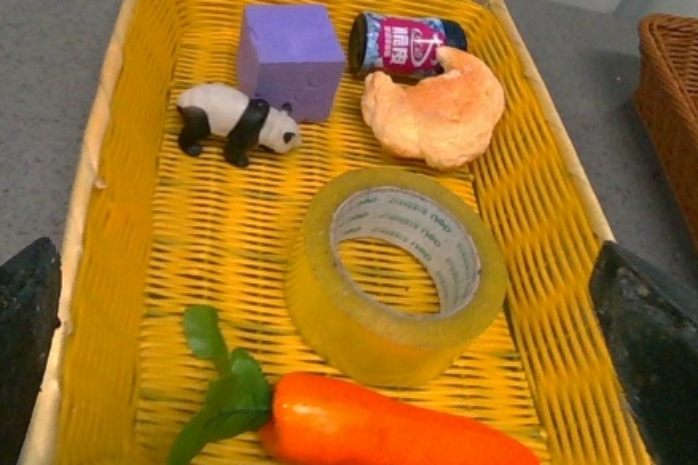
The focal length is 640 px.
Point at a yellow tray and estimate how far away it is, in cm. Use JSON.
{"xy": [171, 231], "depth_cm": 37.1}
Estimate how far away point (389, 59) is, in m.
0.465
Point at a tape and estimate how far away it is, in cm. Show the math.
Pixel: (380, 344)
Edges: (312, 199), (463, 350)
Size in pixels = sqrt((463 - 312)^2 + (350 - 199)^2) = 214 px
Actual size ≈ 10.5 cm
Depth = focal length * actual size / size in pixels = 640 * 10.5 / 214 = 31.4 cm
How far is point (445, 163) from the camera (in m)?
0.415
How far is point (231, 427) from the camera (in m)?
0.283
